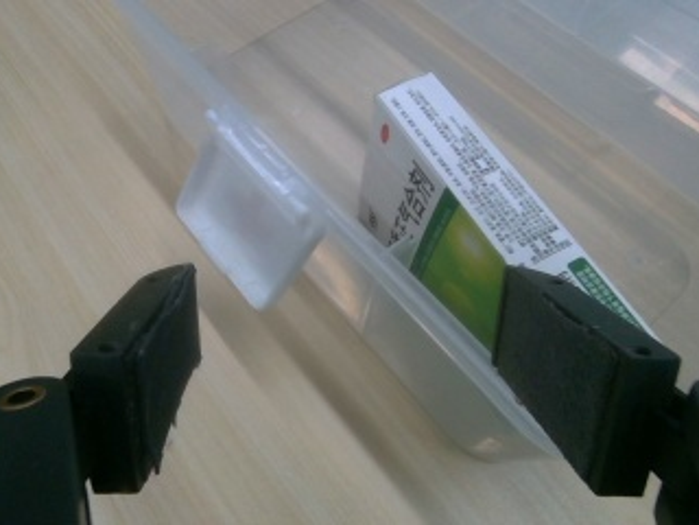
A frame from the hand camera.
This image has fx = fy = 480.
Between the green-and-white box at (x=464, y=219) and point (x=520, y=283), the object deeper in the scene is the green-and-white box at (x=464, y=219).
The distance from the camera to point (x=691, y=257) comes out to 287 mm.
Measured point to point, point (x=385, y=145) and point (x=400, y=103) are 20 mm apart.
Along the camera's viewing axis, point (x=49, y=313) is 245 mm out.
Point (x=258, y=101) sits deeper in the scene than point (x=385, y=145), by 110 mm.
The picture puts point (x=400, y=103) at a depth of 192 mm.
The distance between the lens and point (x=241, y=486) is 217 mm.
